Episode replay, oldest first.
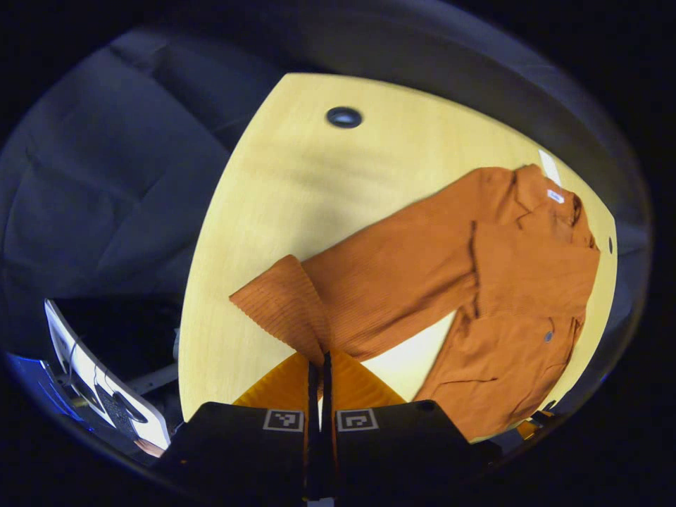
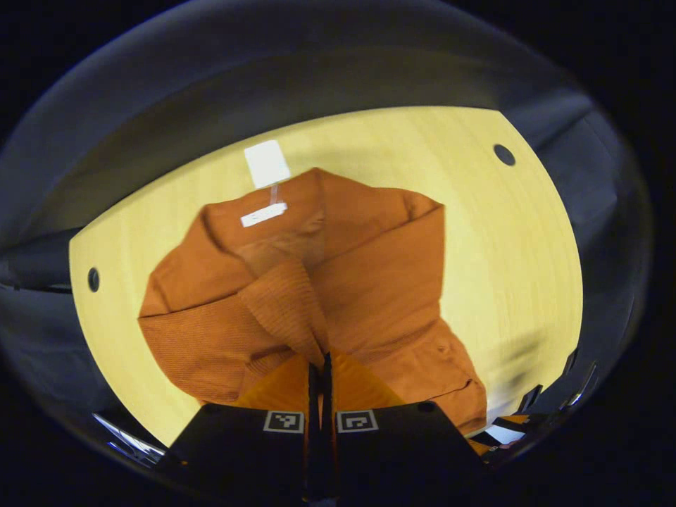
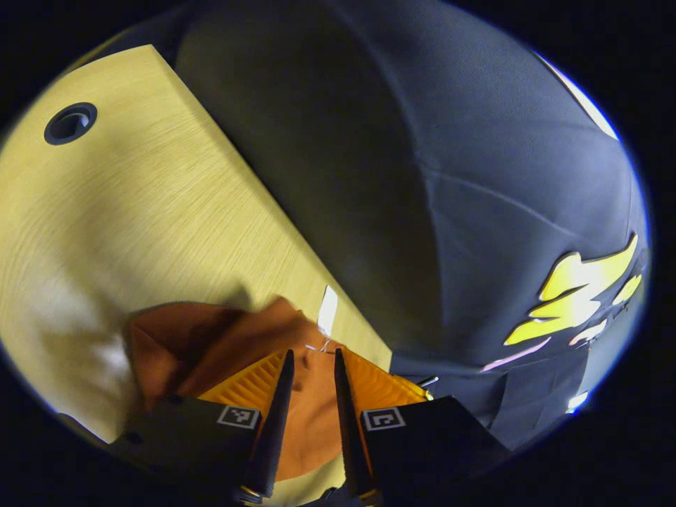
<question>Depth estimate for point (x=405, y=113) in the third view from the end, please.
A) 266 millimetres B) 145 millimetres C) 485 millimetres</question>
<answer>A</answer>
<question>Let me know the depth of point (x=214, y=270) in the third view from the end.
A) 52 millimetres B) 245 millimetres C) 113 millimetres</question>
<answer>B</answer>
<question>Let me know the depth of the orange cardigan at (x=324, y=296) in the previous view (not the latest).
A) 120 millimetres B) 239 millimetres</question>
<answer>B</answer>
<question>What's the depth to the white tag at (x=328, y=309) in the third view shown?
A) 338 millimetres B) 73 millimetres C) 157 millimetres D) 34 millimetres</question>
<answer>A</answer>
